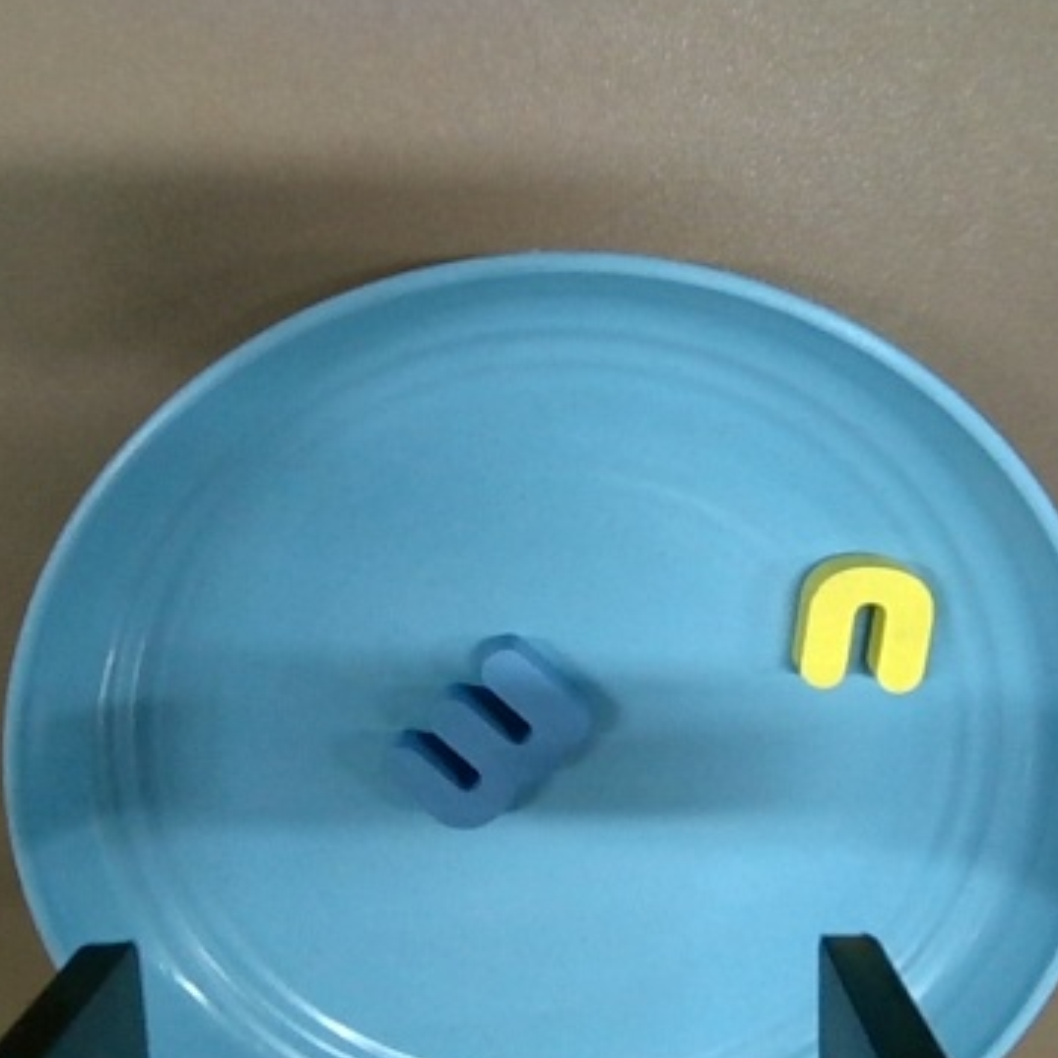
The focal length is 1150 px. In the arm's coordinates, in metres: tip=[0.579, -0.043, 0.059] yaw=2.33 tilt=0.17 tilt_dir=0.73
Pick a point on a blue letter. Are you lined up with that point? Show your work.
Blue letter: pixel (497, 725)
Spot straight below the gripper: (499, 774)
Offset right in the image: about 0.000 m
Offset up in the image: about 0.010 m
Image right, in the arm's axes = (cos(yaw), sin(yaw)) = (cos(2.33), sin(2.33)) = (-0.688, 0.725)
Image up, in the arm's axes = (-sin(yaw), cos(yaw)) = (-0.725, -0.688)
Move = offset right * image right + offset up * image up = 0.000 * (-0.688, 0.725) + 0.010 * (-0.725, -0.688) = (-0.007, -0.007) m
Target = tip + move = (0.579, -0.043) + (-0.007, -0.007) = (0.572, -0.050) m
Length of the move = sqrt((-0.007)^2 + (-0.007)^2) = 0.010 m
Lined up (within 0.02 m)? 0.010 < 0.02, so yes
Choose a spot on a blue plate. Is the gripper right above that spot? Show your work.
Blue plate: pixel (199, 562)
Spot straight below the gripper: (499, 774)
Offset right in the image: about -0.052 m
Offset up in the image: about 0.042 m
Image right, in the arm's axes = (cos(yaw), sin(yaw)) = (cos(2.33), sin(2.33)) = (-0.688, 0.725)
Image up, in the arm's axes = (-sin(yaw), cos(yaw)) = (-0.725, -0.688)
Move = offset right * image right + offset up * image up = -0.052 * (-0.688, 0.725) + 0.042 * (-0.725, -0.688) = (0.005, -0.067) m
Target = tip + move = (0.579, -0.043) + (0.005, -0.067) = (0.584, -0.110) m
Length of the move = sqrt(0.005^2 + (-0.067)^2) = 0.067 m
Lined up (within 0.02 m)? 0.067 >= 0.02, so no
